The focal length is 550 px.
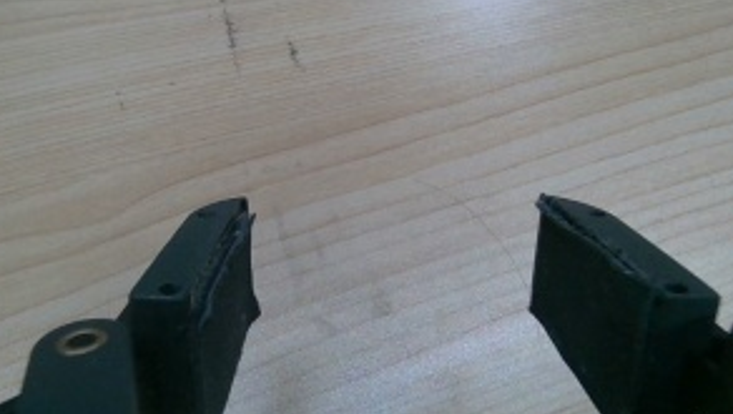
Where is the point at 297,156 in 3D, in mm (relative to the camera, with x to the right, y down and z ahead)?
(-23, -16, 177)

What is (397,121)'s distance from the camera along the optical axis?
185mm

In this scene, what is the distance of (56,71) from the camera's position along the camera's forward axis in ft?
0.634

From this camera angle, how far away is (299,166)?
0.175 meters

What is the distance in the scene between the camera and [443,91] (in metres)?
0.193

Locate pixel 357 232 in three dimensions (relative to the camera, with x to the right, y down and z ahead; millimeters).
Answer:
(-3, 8, 164)

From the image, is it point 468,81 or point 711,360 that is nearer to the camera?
point 711,360

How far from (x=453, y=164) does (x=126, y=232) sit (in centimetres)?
10.4

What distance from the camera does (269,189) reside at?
17.0 centimetres

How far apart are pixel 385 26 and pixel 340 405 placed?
13.9cm

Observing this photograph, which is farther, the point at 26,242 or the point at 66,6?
the point at 66,6

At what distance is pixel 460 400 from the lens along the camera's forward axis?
0.140 meters

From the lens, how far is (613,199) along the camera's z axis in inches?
6.76

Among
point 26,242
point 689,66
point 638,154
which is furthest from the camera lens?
point 689,66

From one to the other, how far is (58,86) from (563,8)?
192 mm

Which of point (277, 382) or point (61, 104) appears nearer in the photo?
point (277, 382)

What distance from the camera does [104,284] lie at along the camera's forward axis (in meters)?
0.153

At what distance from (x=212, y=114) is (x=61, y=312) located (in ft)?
0.259

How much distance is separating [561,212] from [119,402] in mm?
75

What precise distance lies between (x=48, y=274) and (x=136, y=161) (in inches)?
1.73

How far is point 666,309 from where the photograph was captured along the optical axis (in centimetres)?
7.2

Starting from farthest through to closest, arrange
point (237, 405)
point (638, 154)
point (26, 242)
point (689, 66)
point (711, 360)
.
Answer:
1. point (689, 66)
2. point (638, 154)
3. point (26, 242)
4. point (237, 405)
5. point (711, 360)

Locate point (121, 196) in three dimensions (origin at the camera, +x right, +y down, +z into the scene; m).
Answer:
(-0.077, -0.003, 0.167)
